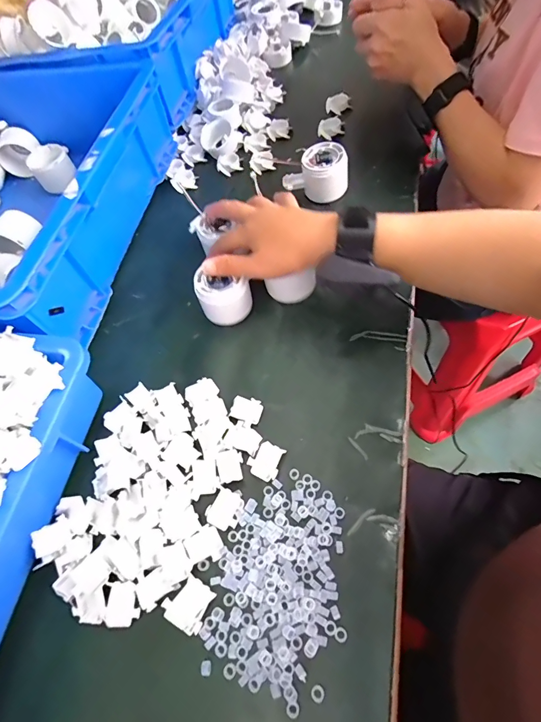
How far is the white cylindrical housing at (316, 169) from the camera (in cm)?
50.2
